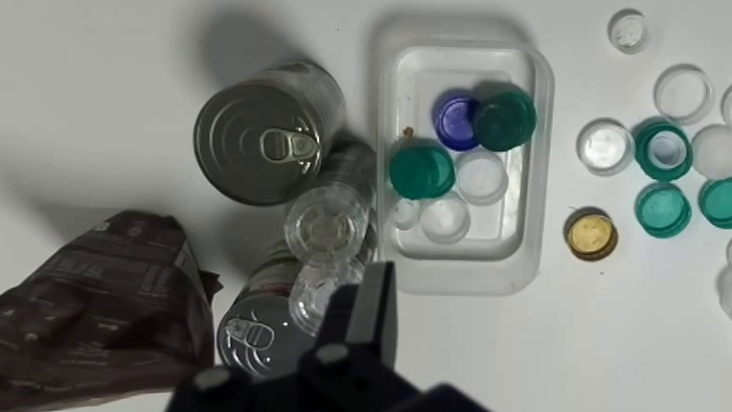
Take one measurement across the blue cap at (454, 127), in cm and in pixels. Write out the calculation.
True size ≈ 4.3 cm
Edge pixels: (454, 149), (456, 89)
Apparent size = √((456 − 454)² + (149 − 89)²) = 60 px
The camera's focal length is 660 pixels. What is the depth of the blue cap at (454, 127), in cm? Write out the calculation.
Distance = focal length × true size ÷ apparent size = 660 × 4.3 ÷ 60 = 47.3 cm
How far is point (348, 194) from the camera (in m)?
0.391
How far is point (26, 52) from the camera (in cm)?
46.7
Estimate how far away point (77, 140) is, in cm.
48.9
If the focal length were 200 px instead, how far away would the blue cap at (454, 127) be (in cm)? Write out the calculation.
Distance = focal length × true size ÷ apparent size = 200 × 4.3 ÷ 60 = 14.3 cm
